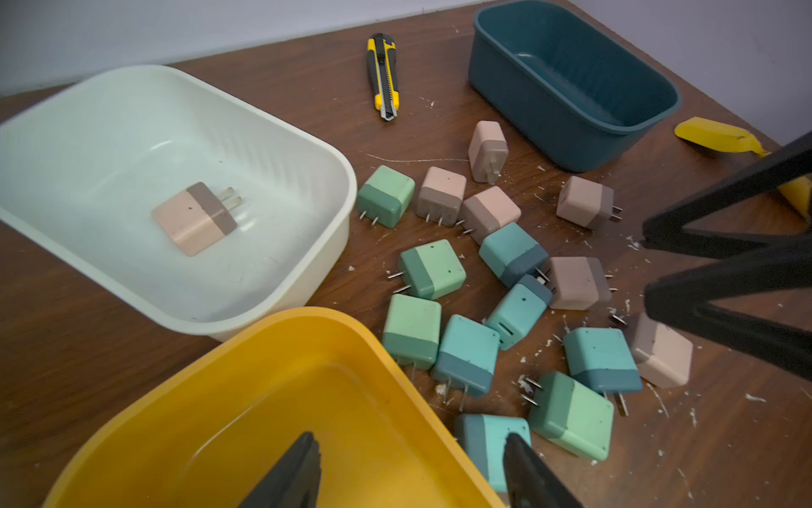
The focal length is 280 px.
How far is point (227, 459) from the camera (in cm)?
18.2
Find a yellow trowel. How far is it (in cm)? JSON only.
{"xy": [711, 134], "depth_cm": 38.1}
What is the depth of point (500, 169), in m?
0.305
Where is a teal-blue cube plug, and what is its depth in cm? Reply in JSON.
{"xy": [520, 309], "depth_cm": 21.2}
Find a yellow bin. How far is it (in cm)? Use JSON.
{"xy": [305, 373], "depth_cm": 21.0}
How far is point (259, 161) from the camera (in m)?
0.284
